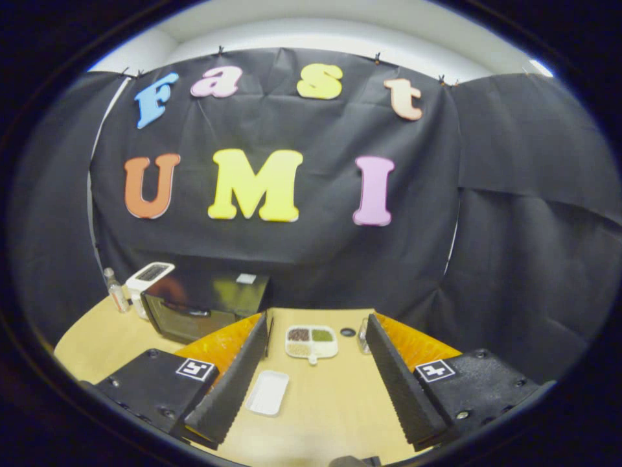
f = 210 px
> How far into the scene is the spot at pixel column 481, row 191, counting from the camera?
26.0in
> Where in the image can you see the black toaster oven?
column 205, row 301
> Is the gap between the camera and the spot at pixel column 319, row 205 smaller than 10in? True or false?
false
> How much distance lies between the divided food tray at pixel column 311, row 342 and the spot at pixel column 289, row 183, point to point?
25.2in
